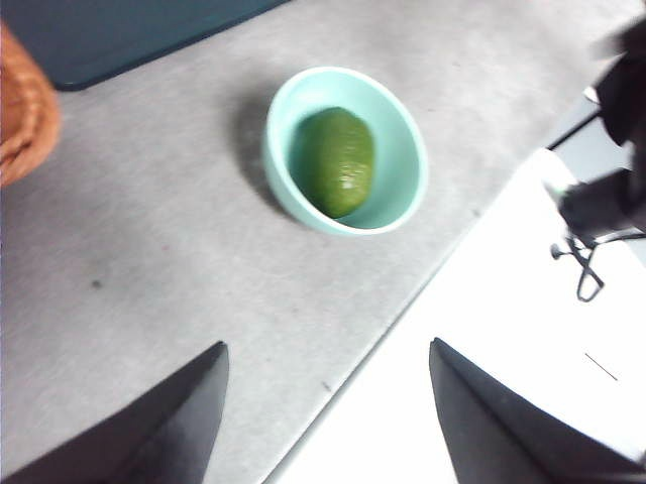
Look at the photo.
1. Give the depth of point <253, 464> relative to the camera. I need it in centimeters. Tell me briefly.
Point <253, 464> is at a depth of 27.8 cm.
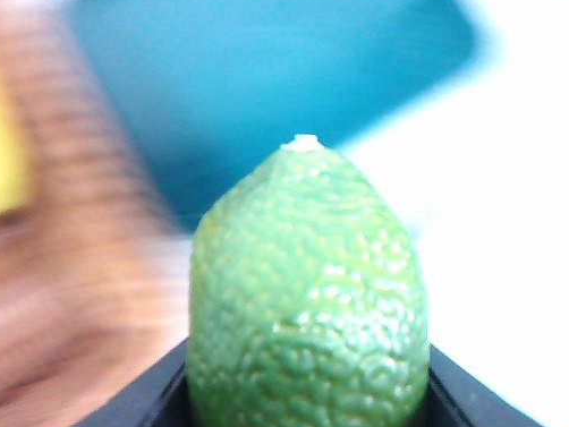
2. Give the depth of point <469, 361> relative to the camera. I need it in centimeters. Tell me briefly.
Point <469, 361> is at a depth of 31.2 cm.
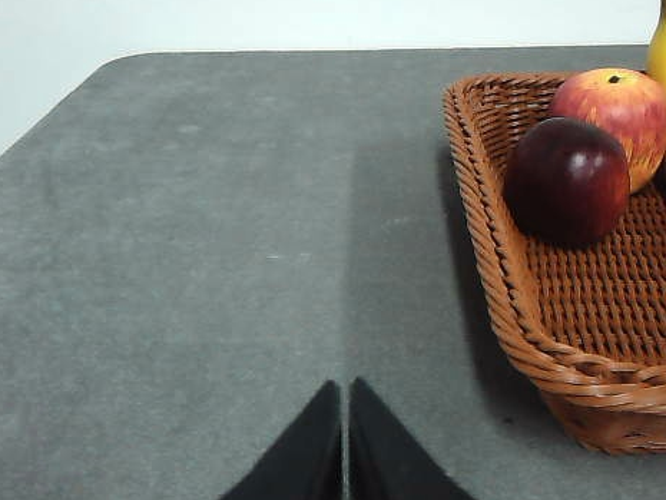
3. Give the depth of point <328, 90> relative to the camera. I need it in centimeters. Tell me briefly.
Point <328, 90> is at a depth of 59.6 cm.
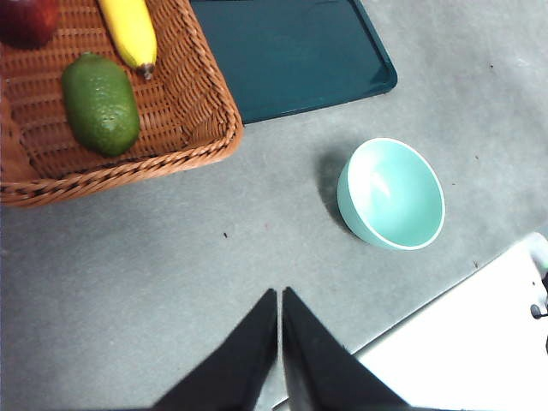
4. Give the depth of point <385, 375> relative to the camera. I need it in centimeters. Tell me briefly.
Point <385, 375> is at a depth of 38.7 cm.
